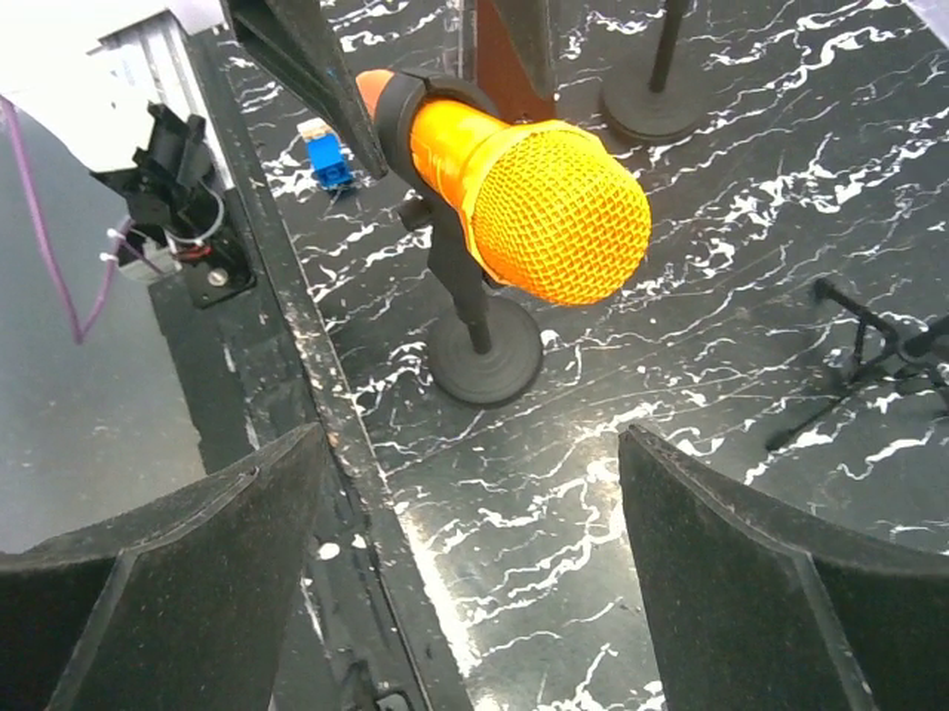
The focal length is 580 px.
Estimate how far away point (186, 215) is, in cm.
56.2
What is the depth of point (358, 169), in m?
0.631
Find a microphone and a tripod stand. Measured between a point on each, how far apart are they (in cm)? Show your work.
Microphone: pixel (552, 211), depth ~ 14.5 cm
Tripod stand: pixel (911, 362), depth ~ 41.7 cm
Gap in the image plane ~ 29.9 cm
Depth gap = 41.7 - 14.5 = 27.2 cm
Total distance = sqrt(gap in the image plane**2 + depth gap**2) = sqrt(29.9**2 + 27.2**2) = 40.4 cm
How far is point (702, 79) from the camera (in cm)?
61.6
